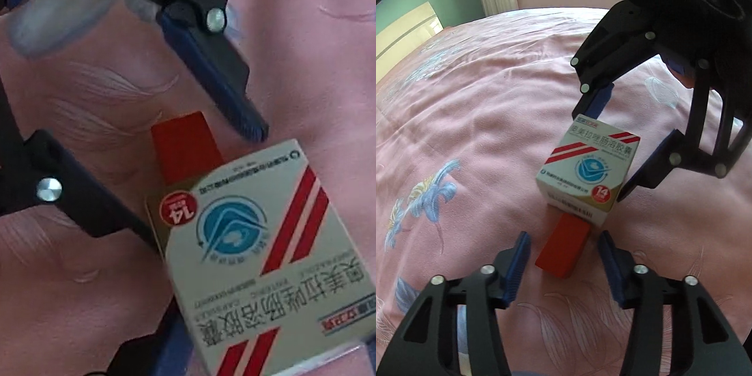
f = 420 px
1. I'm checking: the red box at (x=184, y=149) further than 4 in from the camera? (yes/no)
yes
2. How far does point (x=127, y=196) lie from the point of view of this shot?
6.2 in
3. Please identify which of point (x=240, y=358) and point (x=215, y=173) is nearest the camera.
point (x=240, y=358)
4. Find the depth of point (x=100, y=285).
5.5 in
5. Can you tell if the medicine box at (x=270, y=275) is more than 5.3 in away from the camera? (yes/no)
no
